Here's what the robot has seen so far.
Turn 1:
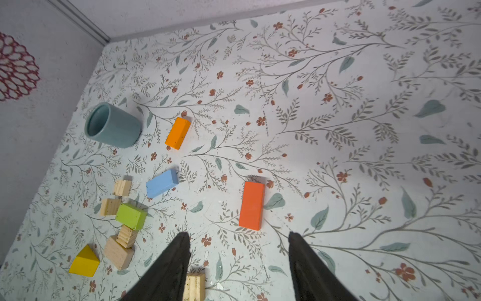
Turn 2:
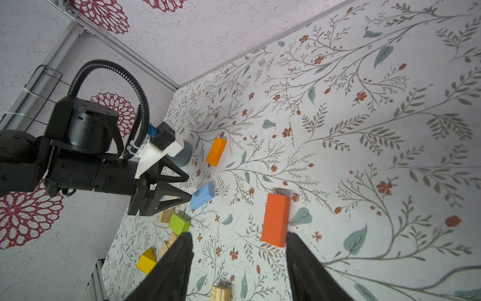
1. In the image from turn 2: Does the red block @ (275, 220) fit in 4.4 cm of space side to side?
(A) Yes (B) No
A
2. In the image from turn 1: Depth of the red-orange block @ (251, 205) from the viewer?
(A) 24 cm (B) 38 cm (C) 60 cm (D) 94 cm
A
